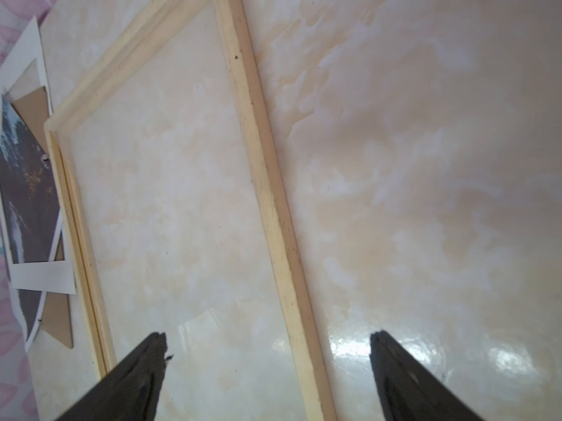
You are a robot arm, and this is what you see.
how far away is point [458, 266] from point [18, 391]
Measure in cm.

91.7 cm

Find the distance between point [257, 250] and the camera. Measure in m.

0.198 m

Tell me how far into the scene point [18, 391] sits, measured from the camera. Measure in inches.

20.7 in

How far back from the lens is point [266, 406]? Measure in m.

0.209 m

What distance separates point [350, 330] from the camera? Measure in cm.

17.0 cm

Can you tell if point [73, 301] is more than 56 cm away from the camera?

Nope

